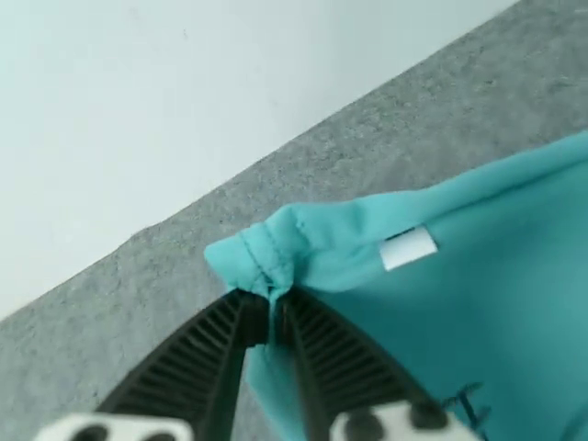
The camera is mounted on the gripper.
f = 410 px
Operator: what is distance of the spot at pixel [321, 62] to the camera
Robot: 329 mm.
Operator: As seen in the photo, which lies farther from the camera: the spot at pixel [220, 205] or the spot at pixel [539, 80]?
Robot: The spot at pixel [220, 205].
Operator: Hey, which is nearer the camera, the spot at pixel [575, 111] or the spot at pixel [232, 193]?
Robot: The spot at pixel [575, 111].
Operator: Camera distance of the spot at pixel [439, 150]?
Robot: 307 mm.
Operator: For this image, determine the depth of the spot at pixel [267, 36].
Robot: 299 mm.
